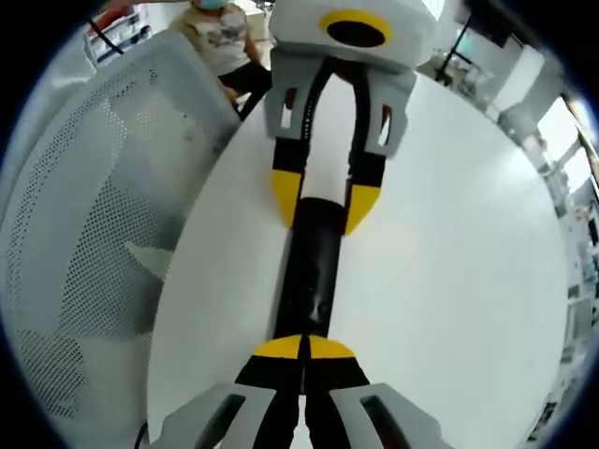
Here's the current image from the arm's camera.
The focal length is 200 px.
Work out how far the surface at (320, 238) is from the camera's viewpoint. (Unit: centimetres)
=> 14.8cm
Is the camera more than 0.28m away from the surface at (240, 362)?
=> No
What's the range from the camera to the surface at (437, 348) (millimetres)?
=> 133mm
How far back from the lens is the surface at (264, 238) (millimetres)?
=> 156mm
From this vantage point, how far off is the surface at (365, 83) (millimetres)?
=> 87mm
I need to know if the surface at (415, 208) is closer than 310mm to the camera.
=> Yes
